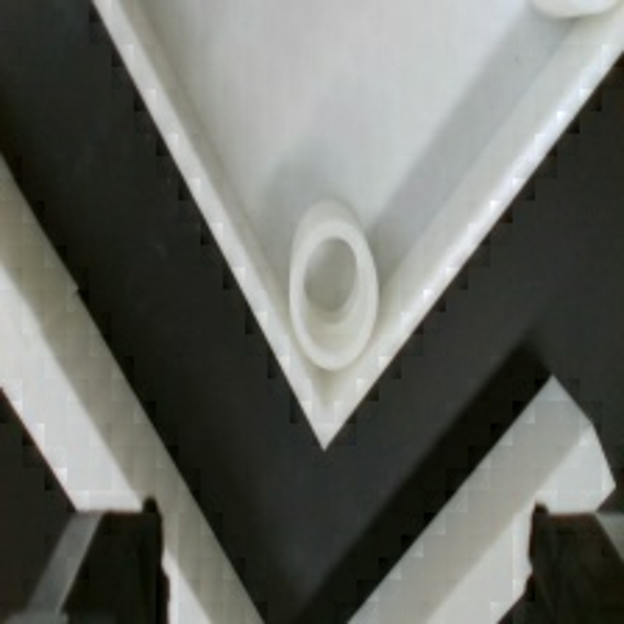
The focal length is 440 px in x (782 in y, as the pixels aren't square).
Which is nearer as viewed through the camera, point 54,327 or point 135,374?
point 54,327

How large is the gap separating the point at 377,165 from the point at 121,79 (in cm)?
10.4

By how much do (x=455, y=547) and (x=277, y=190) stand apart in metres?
0.118

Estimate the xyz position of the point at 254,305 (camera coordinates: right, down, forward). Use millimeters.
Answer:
(-22, 0, 160)

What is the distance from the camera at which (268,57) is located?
172 mm

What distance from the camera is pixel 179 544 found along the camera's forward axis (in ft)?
0.612

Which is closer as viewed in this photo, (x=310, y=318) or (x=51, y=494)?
(x=310, y=318)

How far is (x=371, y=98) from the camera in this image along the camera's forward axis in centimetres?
17.5

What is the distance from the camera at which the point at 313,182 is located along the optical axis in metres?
0.181

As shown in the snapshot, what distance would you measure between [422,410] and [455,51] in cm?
8.8

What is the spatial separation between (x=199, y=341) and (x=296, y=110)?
7.1 centimetres

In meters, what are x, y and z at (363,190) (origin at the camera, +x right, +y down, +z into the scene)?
(0.019, -0.027, 0.182)

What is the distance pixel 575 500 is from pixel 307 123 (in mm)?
141

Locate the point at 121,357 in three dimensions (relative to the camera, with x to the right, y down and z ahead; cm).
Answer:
(-8.6, 1.3, 19.4)

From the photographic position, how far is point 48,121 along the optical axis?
176mm

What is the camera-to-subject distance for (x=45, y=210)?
18.2cm

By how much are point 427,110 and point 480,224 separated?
0.036 metres

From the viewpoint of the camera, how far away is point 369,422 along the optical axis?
0.662 feet

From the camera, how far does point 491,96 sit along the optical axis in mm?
176

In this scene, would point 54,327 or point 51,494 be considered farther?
point 51,494

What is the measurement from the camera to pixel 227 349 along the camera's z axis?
19.4 centimetres
